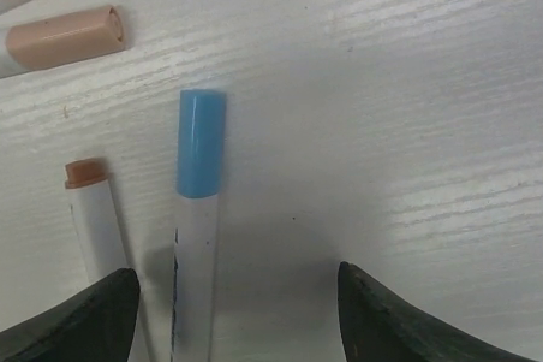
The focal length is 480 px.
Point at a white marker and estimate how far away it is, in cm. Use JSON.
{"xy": [204, 106], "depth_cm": 13.5}
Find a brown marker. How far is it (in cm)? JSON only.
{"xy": [97, 226], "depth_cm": 15.0}
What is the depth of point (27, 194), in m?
0.153
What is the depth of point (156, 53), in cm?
13.7
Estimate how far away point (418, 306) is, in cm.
15.3
